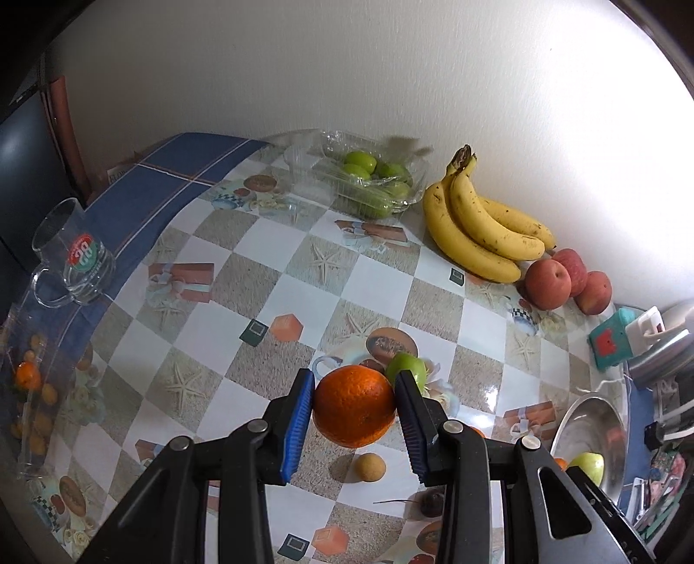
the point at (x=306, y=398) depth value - 9.8 cm
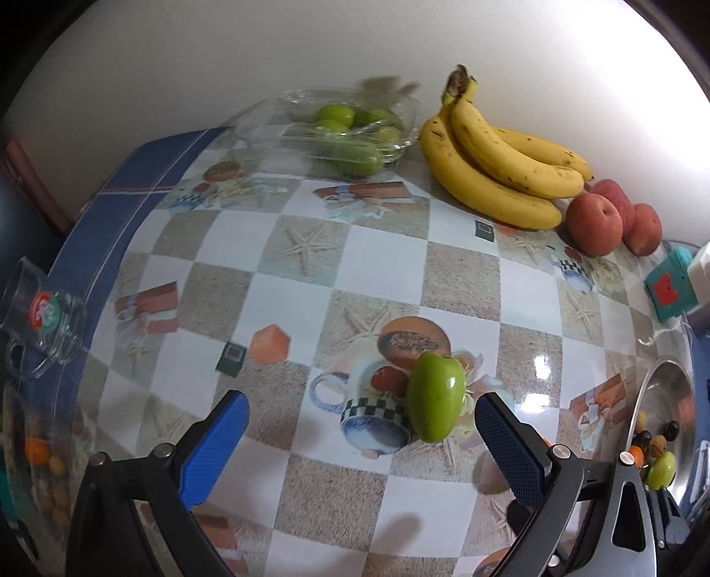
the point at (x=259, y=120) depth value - 25.3 cm
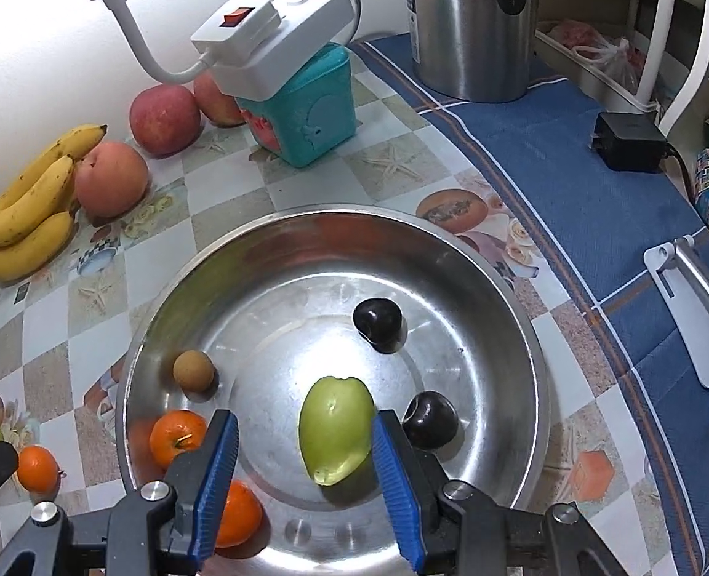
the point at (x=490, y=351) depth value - 19.7 cm
